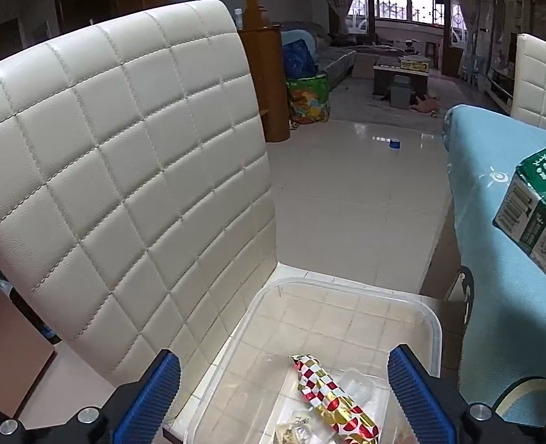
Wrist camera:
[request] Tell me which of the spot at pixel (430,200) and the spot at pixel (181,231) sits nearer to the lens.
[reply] the spot at pixel (181,231)
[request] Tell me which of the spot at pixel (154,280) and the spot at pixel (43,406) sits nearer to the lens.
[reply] the spot at pixel (154,280)
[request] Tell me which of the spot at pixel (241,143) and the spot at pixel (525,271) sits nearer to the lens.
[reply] the spot at pixel (525,271)
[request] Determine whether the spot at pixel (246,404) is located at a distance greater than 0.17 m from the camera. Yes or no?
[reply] yes
